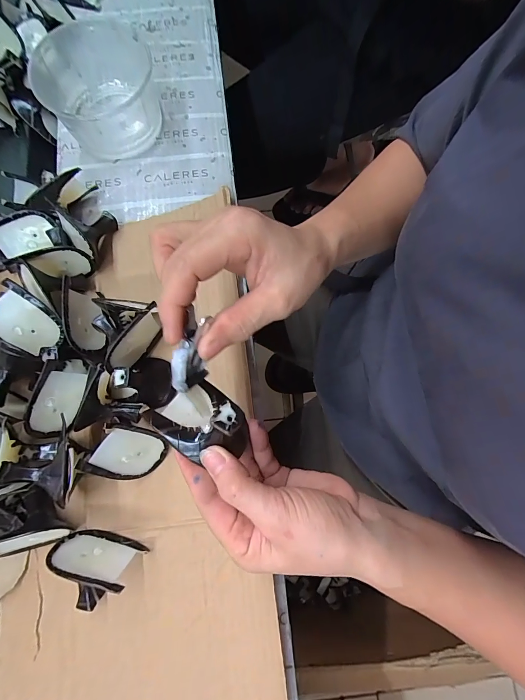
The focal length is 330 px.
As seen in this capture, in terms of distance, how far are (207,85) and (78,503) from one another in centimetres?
47.7

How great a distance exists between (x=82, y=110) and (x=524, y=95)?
42.9 centimetres

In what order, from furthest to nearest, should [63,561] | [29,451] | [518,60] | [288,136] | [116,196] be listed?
1. [288,136]
2. [116,196]
3. [29,451]
4. [63,561]
5. [518,60]

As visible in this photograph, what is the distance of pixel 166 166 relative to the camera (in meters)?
0.37

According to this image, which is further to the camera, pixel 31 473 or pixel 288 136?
pixel 288 136

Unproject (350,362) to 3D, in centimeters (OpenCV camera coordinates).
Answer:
(8.9, 1.3, 33.3)

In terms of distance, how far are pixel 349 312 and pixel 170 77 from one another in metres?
0.36

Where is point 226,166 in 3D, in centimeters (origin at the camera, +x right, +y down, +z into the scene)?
(-4.0, -20.7, 37.2)

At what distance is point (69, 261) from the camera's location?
0.32 m

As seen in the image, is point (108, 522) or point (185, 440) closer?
point (185, 440)

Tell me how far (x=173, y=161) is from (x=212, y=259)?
0.26m

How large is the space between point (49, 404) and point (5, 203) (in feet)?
0.81

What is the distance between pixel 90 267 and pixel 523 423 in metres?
0.36

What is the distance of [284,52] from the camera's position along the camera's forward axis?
20.45 inches

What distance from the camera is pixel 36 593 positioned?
10.91 inches

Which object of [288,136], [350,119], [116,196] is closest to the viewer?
[116,196]

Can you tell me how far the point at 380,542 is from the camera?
0.20 metres

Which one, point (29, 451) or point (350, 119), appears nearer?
point (29, 451)

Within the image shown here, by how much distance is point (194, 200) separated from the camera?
0.36 m

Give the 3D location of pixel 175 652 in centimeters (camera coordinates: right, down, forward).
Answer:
(-6.9, 24.1, 26.3)

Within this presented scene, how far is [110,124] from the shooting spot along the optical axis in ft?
1.07

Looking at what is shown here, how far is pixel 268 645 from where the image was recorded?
0.840 ft

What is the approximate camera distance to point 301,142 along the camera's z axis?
2.069 ft
